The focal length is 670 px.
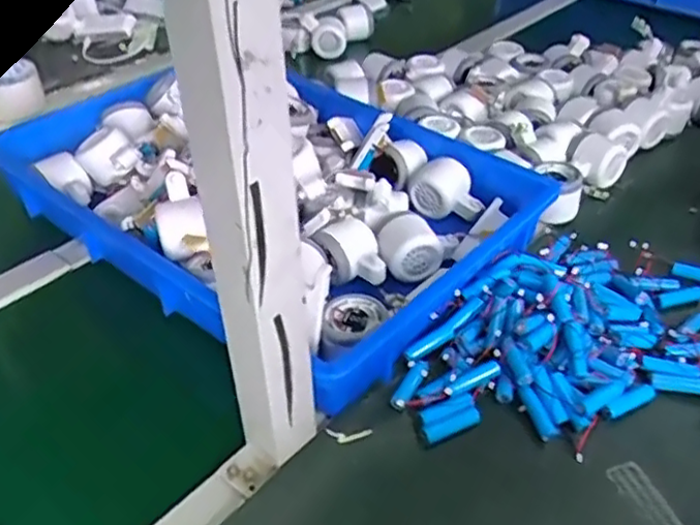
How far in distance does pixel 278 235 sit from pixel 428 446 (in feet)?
0.79

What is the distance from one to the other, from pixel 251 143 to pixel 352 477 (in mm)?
295

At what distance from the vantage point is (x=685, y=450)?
0.54 metres

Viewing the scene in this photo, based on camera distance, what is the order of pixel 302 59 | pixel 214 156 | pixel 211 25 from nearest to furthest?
1. pixel 211 25
2. pixel 214 156
3. pixel 302 59

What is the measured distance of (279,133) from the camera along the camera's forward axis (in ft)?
1.17

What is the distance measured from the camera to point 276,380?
458 millimetres

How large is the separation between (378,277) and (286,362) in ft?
0.72

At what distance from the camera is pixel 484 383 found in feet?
1.84

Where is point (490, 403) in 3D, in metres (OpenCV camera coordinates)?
(0.119, 0.120, 0.561)

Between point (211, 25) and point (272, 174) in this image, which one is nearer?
point (211, 25)

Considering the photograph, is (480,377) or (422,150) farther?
(422,150)

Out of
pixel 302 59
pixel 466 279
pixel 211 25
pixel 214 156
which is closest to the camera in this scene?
pixel 211 25

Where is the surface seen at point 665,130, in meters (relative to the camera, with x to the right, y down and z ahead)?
(0.427, -0.179, 0.880)

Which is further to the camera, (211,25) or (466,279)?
(466,279)

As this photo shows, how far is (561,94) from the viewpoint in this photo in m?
1.00

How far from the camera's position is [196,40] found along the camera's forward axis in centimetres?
31.2

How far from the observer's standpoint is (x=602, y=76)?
97.5 centimetres

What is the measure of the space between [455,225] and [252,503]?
0.39m

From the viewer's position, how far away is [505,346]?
57.7cm

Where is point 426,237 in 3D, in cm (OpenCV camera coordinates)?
(7.8, -2.6, 67.3)

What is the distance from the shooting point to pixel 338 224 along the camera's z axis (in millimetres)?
702

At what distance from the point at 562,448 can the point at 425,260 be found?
225 millimetres

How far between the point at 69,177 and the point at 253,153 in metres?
0.49
